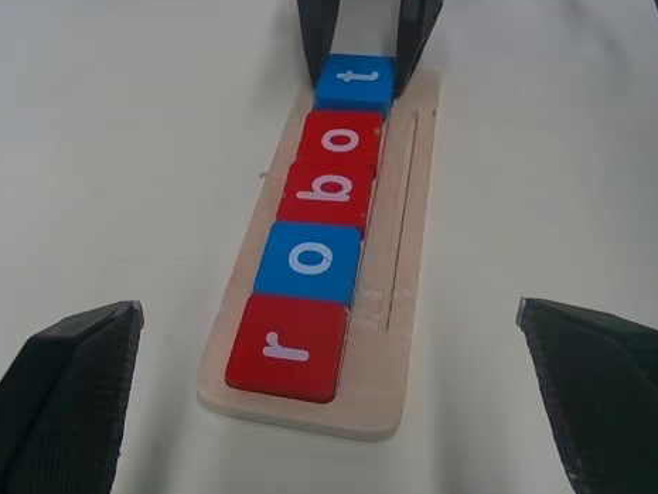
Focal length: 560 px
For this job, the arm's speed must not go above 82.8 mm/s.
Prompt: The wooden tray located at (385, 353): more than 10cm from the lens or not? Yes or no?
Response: yes

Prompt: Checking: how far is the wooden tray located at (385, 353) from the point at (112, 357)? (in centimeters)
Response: 8.8cm

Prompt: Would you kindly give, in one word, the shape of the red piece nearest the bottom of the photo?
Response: Square

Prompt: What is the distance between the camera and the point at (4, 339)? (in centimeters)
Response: 17.1cm

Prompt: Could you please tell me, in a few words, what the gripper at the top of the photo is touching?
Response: A blue letter tile

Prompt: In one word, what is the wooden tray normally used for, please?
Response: Holding

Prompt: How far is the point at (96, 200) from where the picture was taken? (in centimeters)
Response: 21.0cm

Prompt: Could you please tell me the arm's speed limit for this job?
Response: The arm's speed limit is 82.8 mm/s.

